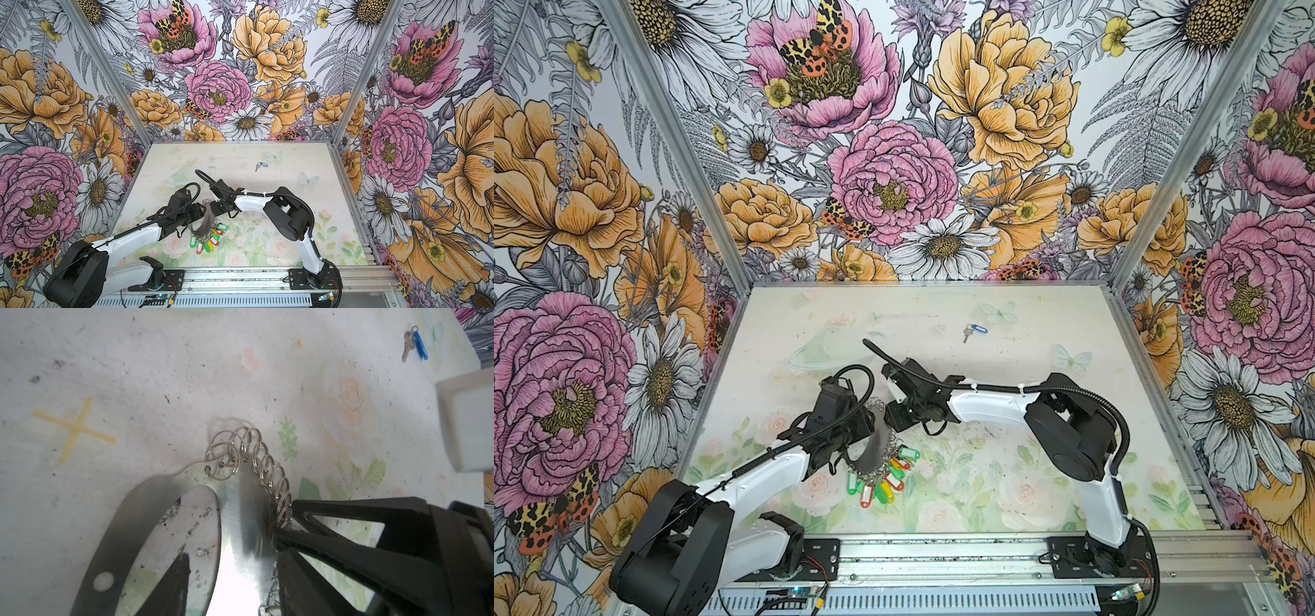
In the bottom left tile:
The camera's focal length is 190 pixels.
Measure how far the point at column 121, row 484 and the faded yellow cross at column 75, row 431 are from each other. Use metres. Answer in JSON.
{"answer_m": 0.032}
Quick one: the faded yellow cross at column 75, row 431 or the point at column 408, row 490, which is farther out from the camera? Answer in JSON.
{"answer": "point at column 408, row 490"}
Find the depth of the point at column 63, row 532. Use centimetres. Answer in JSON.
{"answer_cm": 8.6}
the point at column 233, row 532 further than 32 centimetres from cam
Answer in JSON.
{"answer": false}
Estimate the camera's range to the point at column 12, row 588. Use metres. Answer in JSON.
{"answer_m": 0.077}
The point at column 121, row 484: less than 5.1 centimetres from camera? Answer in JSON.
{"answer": false}
